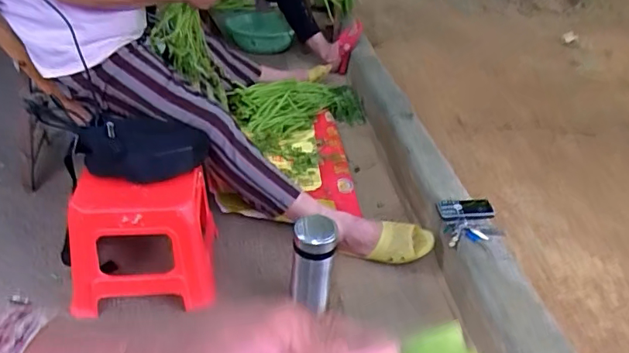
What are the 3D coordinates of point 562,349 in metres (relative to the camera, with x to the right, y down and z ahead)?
(0.396, 0.276, 0.812)

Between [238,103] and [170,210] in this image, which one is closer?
[170,210]

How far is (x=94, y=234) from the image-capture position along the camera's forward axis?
95.4cm

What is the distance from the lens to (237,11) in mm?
2543

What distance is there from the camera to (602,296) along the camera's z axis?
1034 millimetres

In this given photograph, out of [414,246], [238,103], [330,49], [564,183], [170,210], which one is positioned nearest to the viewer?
[170,210]

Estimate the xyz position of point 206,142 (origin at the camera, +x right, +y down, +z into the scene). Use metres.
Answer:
(-0.247, -0.077, 1.162)

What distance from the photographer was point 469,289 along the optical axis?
1017mm

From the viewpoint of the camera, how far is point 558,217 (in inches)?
48.10

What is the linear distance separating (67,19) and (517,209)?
1.125m

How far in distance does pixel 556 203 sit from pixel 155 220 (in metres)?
0.946

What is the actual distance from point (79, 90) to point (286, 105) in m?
0.649

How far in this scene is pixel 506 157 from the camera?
1425 millimetres

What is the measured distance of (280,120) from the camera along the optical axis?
5.395 ft

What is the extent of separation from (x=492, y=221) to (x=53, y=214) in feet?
3.421

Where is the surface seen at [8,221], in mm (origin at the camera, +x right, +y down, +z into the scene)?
(-747, 111, 1245)

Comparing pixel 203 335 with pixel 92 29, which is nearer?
pixel 203 335

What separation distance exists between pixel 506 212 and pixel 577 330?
1.049ft

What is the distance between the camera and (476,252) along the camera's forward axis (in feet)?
3.428

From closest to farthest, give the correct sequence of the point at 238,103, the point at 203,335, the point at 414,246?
the point at 203,335 → the point at 414,246 → the point at 238,103

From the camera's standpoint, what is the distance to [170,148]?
3.321ft

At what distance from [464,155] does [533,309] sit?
0.668m

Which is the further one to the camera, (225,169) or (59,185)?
(59,185)
